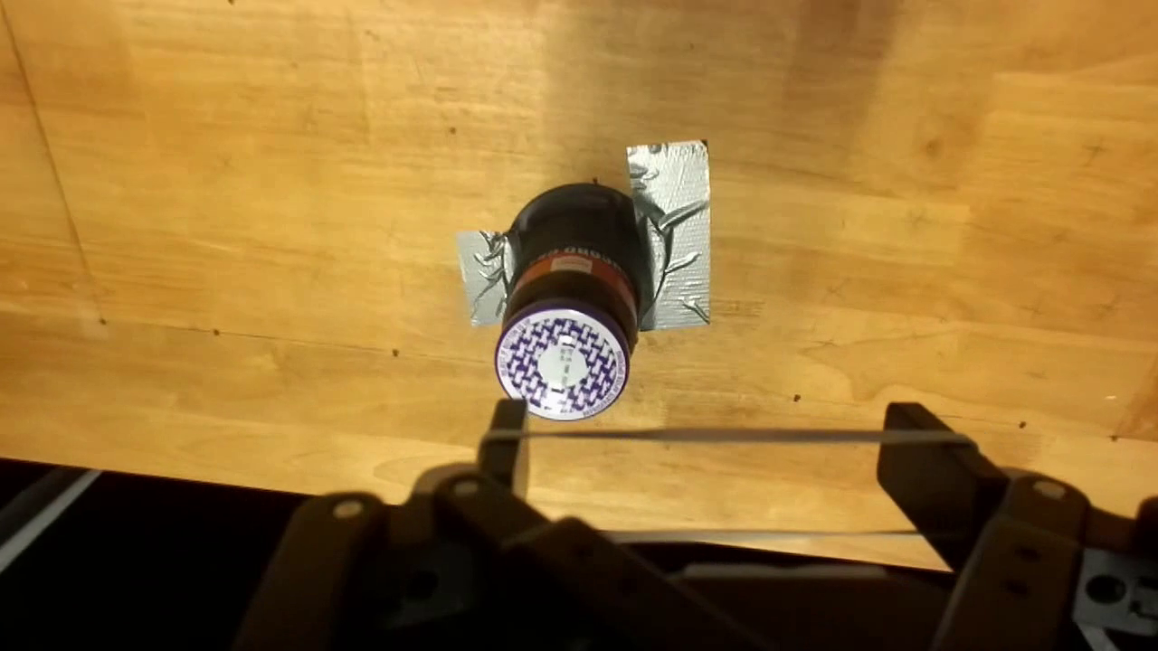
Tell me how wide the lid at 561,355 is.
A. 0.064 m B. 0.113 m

A

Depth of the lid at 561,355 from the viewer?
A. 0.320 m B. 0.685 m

A

